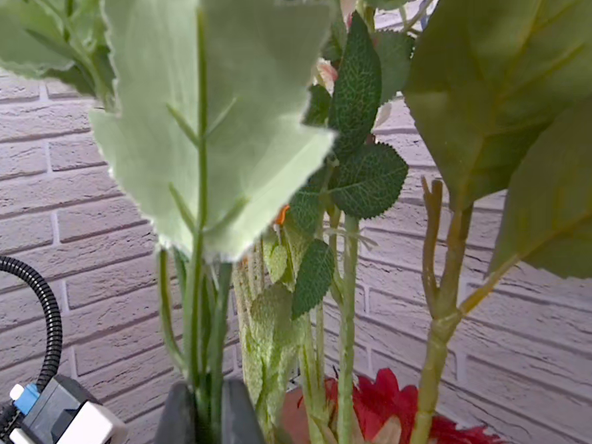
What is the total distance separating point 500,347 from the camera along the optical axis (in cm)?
65.0

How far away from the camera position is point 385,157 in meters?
0.190

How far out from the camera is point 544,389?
2.049 feet

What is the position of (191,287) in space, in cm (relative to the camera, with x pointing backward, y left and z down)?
(-8.7, 2.1, 1.2)

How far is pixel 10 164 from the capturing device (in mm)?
532

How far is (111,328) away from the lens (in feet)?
2.167

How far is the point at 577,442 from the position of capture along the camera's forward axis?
613 mm

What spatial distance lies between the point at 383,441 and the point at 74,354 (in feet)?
1.801

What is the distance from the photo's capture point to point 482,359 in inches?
26.32

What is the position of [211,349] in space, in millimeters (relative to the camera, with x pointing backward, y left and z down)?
(-94, 18, 24)

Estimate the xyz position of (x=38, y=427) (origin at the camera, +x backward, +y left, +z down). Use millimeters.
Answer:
(-240, 141, 104)

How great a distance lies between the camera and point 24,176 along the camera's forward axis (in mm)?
547

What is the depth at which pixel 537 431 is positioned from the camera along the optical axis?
0.639m
